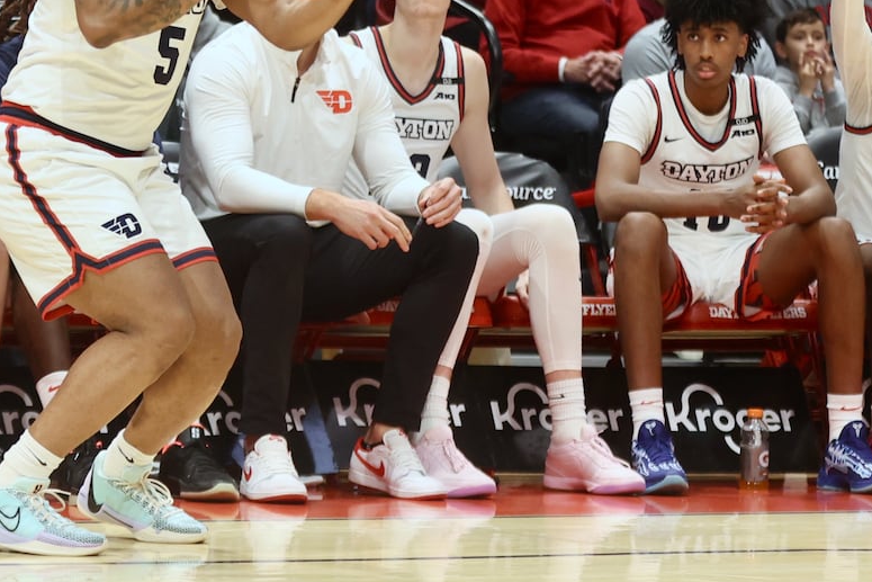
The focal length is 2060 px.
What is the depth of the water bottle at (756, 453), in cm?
736.7
